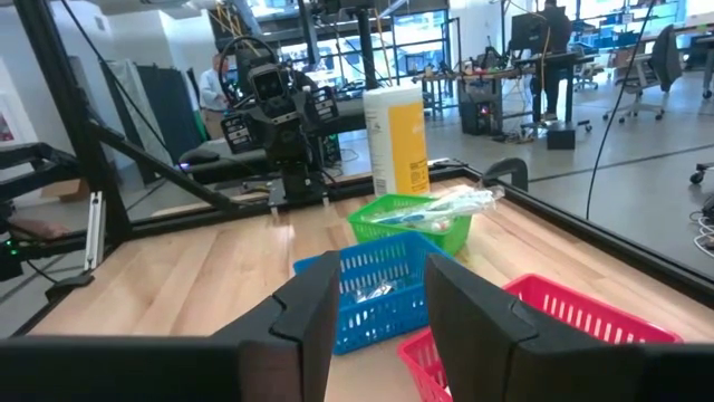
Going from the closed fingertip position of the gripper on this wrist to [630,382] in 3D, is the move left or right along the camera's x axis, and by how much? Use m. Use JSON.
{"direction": "right", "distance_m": 0.018}

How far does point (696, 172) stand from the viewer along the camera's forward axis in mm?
2567

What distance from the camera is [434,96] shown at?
4.86 m

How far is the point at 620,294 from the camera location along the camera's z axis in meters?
0.36

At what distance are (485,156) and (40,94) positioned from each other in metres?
4.60

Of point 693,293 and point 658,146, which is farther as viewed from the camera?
point 658,146

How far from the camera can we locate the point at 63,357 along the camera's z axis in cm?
3.4

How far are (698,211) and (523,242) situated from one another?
97.91 inches

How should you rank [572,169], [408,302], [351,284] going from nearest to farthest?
1. [408,302]
2. [351,284]
3. [572,169]

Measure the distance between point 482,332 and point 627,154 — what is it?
4.12m

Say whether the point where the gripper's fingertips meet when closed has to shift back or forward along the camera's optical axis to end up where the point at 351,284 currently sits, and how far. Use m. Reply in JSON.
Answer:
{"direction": "forward", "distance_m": 0.313}

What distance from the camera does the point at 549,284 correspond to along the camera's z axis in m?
0.30

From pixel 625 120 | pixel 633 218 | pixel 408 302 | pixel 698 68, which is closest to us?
pixel 408 302

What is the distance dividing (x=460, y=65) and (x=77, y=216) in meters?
4.47

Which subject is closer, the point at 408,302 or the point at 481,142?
the point at 408,302

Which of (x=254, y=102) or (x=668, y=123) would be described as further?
(x=668, y=123)

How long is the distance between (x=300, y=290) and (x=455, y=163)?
79.5cm

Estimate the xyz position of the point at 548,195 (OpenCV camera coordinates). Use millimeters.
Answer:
(1467, -51, 2721)

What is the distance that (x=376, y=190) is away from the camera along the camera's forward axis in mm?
694

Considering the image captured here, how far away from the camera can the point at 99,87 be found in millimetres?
3951

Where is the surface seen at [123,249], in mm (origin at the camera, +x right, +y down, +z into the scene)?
(-435, 88, 678)

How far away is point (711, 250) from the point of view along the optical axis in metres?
1.78

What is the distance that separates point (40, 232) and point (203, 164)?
402mm

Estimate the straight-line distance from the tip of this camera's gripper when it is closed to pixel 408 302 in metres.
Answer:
0.24

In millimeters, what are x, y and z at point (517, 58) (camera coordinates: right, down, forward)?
(1841, -1624, 4060)

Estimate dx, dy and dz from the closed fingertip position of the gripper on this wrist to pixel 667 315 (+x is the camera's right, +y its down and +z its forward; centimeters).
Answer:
(27.5, 8.4, 21.7)

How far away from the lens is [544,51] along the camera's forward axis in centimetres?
377.0
